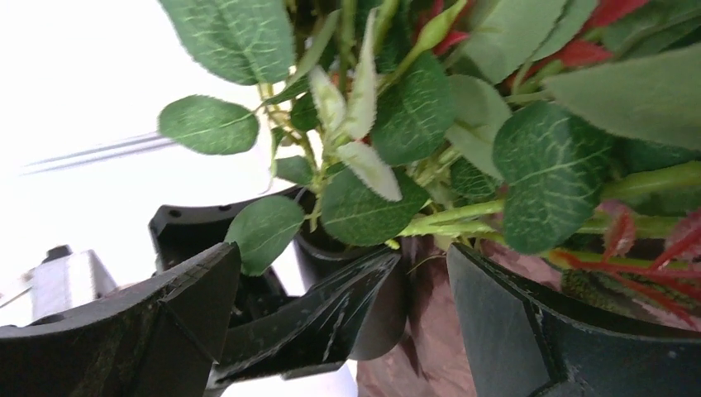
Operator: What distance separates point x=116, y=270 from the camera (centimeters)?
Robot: 74 centimeters
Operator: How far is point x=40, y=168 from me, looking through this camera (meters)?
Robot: 0.78 meters
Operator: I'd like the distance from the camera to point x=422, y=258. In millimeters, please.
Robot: 309 millimeters
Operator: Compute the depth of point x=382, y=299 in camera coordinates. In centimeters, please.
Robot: 31 centimeters
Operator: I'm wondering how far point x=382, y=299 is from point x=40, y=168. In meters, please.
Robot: 0.86 meters
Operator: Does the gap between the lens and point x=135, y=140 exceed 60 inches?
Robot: no
